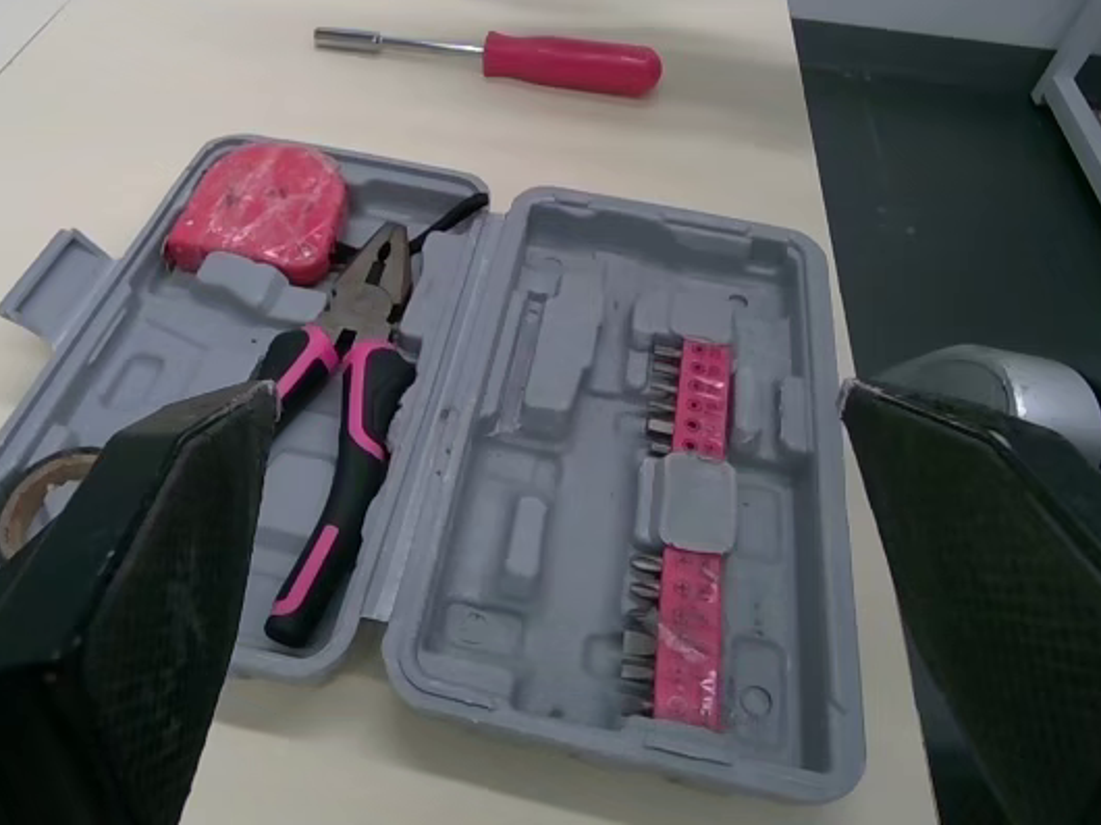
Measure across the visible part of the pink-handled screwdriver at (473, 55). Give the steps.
True size ≈ 17.5 cm
Endpoints: (314, 39), (661, 74)
Size in the image = √((661 − 314)² + (74 − 39)²) = 349 px
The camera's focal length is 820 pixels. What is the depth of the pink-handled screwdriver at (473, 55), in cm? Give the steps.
Depth = focal length × true size / size in the image = 820 × 17.5 / 349 = 41.1 cm
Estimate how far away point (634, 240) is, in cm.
31.5
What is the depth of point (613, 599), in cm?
22.9
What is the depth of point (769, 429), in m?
0.261
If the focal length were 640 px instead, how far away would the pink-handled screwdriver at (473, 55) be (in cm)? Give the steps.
Depth = focal length × true size / size in the image = 640 × 17.5 / 349 = 32.1 cm
